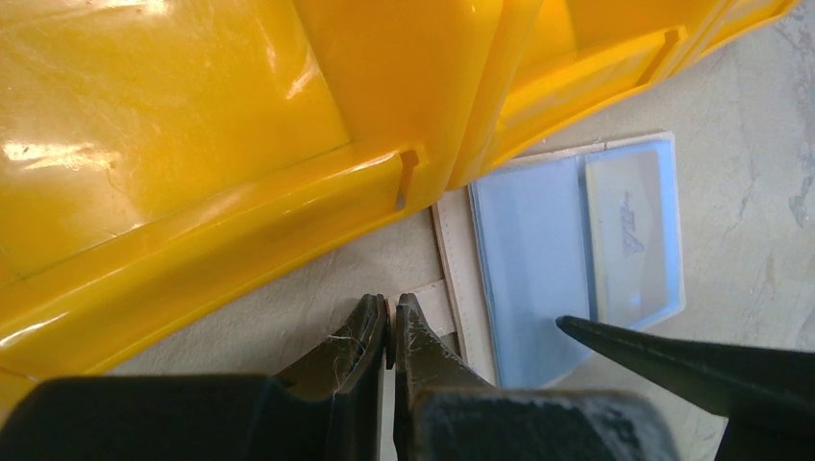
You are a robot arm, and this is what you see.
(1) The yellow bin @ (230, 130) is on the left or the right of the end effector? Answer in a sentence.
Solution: The side of the gripper that the yellow bin @ (230, 130) is on is the left.
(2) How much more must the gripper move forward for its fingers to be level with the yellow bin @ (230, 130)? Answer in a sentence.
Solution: Looking down the gripper's axis, the fingertips are behind the yellow bin @ (230, 130) by 1 inch.
